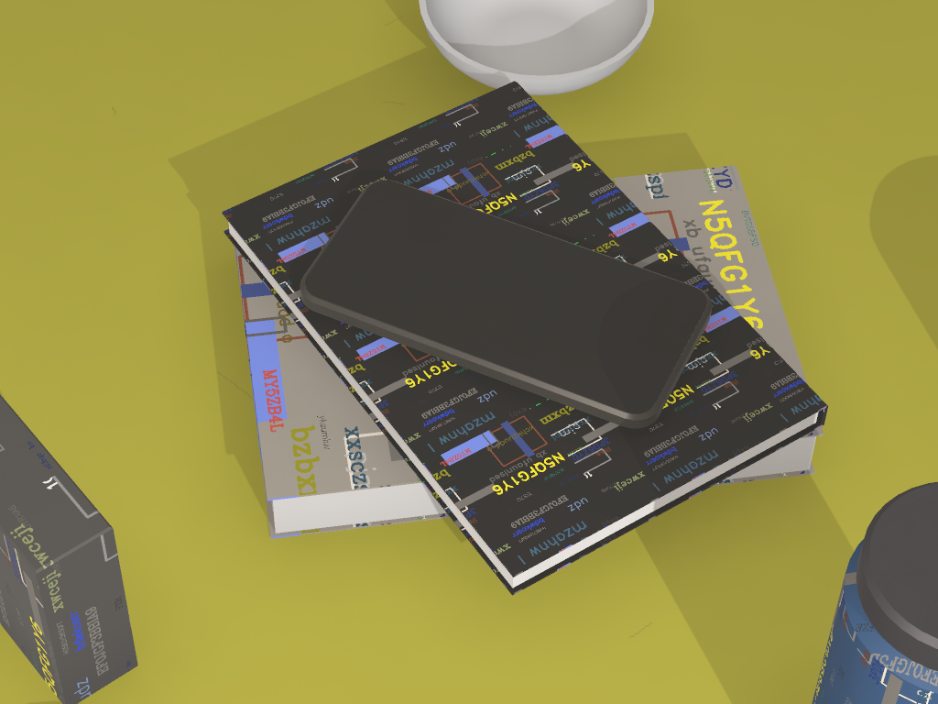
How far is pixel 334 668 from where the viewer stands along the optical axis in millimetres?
808

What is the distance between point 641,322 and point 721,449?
0.201 ft

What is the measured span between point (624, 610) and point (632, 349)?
9.8cm

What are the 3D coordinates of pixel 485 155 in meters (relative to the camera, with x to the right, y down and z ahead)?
(0.007, -0.081, 0.922)

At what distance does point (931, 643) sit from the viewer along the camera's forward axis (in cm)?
65.0

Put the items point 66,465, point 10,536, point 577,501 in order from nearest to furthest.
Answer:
1. point 10,536
2. point 577,501
3. point 66,465

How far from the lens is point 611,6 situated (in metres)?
1.022

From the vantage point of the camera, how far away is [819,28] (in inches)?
40.57

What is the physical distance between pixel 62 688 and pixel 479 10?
1.293ft

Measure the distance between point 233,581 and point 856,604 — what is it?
256 millimetres

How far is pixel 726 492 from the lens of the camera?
861 mm

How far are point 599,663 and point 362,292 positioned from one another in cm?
16.9

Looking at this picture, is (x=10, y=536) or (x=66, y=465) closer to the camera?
(x=10, y=536)

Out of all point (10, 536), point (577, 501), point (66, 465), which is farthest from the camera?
point (66, 465)

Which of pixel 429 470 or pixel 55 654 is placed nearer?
pixel 55 654

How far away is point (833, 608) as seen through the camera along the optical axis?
82.8 centimetres

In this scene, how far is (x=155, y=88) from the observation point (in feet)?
3.275

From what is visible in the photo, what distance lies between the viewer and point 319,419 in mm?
848

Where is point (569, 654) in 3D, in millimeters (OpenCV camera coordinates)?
(36, 110, 813)

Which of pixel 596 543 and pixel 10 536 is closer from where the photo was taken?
pixel 10 536

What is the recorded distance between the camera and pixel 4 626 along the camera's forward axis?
0.813m

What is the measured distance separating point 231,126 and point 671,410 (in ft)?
0.856

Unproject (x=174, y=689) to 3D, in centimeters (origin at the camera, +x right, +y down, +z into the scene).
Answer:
(-10.5, 12.0, 80.1)
